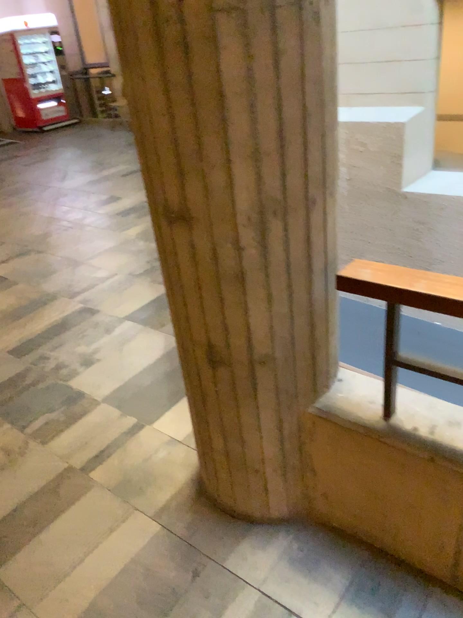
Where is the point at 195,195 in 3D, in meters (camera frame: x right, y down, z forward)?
(-0.08, -0.26, 1.23)

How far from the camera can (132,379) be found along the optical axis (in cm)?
258

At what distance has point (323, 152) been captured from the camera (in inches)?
50.0

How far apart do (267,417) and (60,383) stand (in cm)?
145

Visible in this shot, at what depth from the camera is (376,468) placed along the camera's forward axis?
1.49 metres

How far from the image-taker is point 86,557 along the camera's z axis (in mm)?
1714

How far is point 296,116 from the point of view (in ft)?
3.77

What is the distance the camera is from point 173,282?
142cm

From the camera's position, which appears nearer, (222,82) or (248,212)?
(222,82)

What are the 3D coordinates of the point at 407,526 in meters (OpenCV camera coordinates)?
(0.52, 0.66, 1.51)

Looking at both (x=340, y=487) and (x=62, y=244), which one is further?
(x=62, y=244)

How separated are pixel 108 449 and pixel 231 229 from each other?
51.7 inches

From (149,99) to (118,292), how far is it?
2444mm

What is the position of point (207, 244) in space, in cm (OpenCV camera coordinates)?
(-6, -15, 128)

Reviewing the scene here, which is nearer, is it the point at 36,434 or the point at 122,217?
the point at 36,434

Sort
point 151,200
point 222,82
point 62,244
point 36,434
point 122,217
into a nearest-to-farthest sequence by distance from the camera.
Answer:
point 222,82 → point 151,200 → point 36,434 → point 62,244 → point 122,217

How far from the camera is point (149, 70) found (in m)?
1.12

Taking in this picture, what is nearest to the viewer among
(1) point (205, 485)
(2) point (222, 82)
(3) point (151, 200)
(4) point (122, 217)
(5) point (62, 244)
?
(2) point (222, 82)

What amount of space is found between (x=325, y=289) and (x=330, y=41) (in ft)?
2.07

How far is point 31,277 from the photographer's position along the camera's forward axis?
3.87m

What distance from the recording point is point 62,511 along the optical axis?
190 cm

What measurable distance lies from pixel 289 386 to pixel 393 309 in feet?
1.24

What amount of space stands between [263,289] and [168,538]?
3.19 feet
